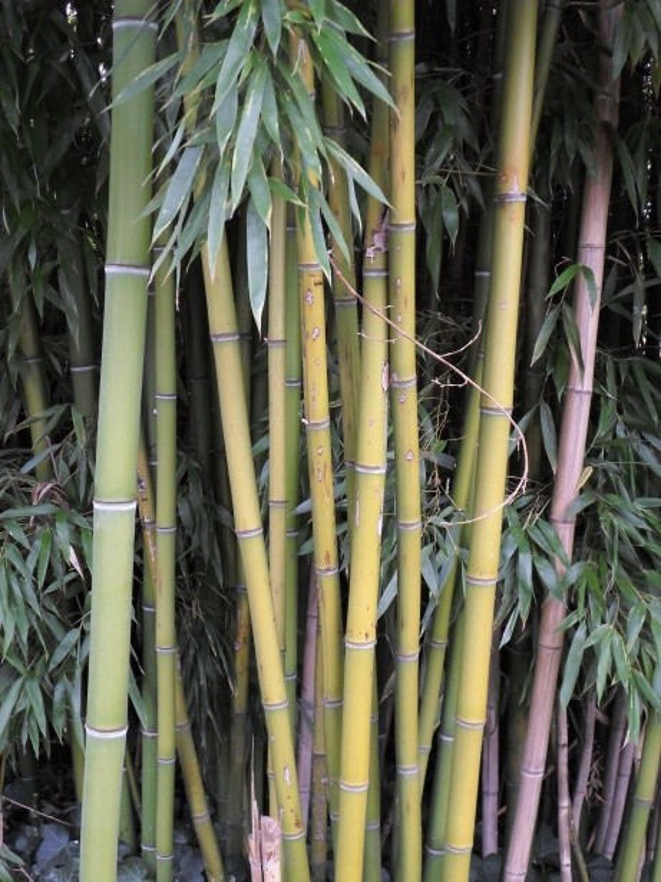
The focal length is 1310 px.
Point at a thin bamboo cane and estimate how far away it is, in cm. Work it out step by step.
Location: (320, 471)
Edge pixels: (297, 46), (331, 815)
Size in the image = sqrt((331 - 297)**2 + (815 - 46)**2) = 770 px
True size ~ 124.4 cm
Depth = focal length * true size / size in the image = 1310 * 124.4 / 770 = 211.6 cm
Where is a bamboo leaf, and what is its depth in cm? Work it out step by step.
Location: (247, 131)
Edge pixels: (232, 210), (261, 59)
Size in the image = sqrt((261 - 232)**2 + (210 - 59)**2) = 154 px
True size ~ 19.1 cm
Depth = focal length * true size / size in the image = 1310 * 19.1 / 154 = 162.5 cm
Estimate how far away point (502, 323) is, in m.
2.04
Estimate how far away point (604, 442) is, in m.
2.44
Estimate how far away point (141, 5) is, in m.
1.77
